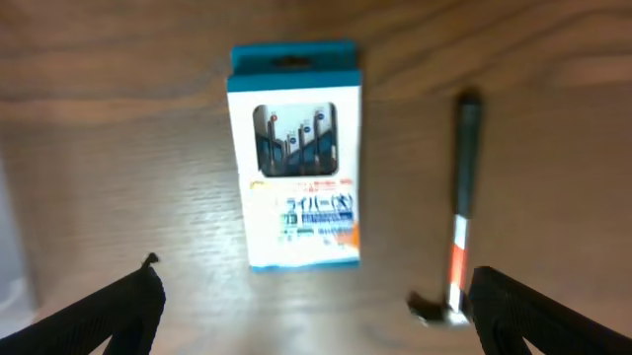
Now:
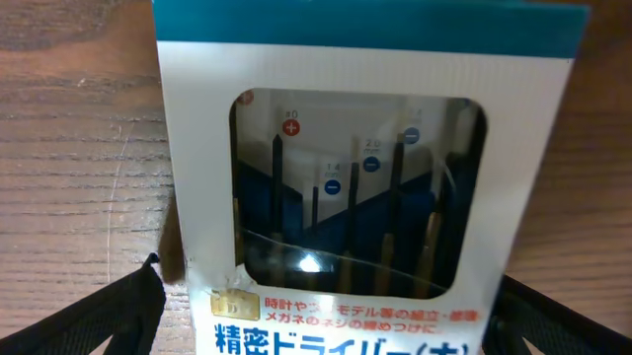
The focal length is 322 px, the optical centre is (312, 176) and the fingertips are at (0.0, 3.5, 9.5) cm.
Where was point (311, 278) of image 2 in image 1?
[286, 173]
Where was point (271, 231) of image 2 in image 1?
[270, 159]
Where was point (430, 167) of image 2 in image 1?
[329, 128]
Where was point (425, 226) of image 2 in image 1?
[327, 150]
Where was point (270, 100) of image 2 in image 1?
[266, 108]
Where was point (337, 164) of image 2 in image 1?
[293, 130]
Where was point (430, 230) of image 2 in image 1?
[332, 151]
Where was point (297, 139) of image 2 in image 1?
[277, 122]
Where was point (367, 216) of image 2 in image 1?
[307, 150]
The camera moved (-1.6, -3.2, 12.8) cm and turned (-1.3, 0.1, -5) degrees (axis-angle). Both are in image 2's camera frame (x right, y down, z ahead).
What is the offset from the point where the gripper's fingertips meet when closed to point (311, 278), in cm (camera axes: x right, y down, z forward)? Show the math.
Same point in image 1: (286, 173)
Lens distortion: small
With the camera's turn undone = (286, 173) rotated by (1.3, -0.1, 5) degrees = (286, 163)
Shift in y = 163 - 278 = -115 px
Pixels from centre = 163 - 176 = -13 px
Depth = (focal length * move down - pixels from centre * move ahead) / shift = (322 * (-3.2) - (-13) * 12.8) / (-115) = (-1030.4 - (-166.4)) / (-115) = -864 / (-115) = 7.5 cm
Right of the camera = (x - centre x) * depth / focal length = (311 - 312) * 7.5 / 322 = 0.0 cm
Down from the camera = (y - centre y) * depth / focal length = (278 - 176) * 7.5 / 322 = 2.4 cm
Offset = (right, down, depth) - fingertips = (0.0, 2.4, 7.5) - (0.0, 3.5, 9.5) = (0.0, -1.1, -2.0) cm
Between the fingers? maybe
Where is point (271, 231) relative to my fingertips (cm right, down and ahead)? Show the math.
Same point in image 1: (270, 159)
Lens distortion: small
With the camera's turn undone = (270, 159) rotated by (1.3, -0.1, 5) degrees = (271, 148)
Shift in y = 148 - 231 = -83 px
Pixels from centre = 148 - 176 = -28 px
Depth = (focal length * move down - pixels from centre * move ahead) / shift = (322 * (-3.2) - (-28) * 12.8) / (-83) = (-1030.4 - (-358.4)) / (-83) = -672 / (-83) = 8.1 cm
Right of the camera = (x - centre x) * depth / focal length = (271 - 312) * 8.1 / 322 = -1.0 cm
Down from the camera = (y - centre y) * depth / focal length = (231 - 176) * 8.1 / 322 = 1.4 cm
Offset = (right, down, depth) - fingertips = (-1.0, 1.4, 8.1) - (0.0, 3.5, 9.5) = (-1.0, -2.1, -1.4) cm
Between the fingers? no
